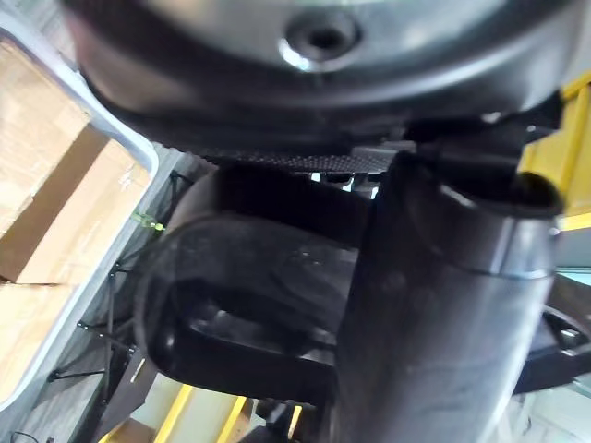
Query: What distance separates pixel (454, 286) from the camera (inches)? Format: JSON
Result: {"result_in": 1.9}
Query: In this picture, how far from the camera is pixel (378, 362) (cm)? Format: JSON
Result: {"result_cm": 6.1}
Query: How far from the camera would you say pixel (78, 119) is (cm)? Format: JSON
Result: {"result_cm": 37.0}
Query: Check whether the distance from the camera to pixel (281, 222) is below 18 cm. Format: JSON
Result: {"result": true}
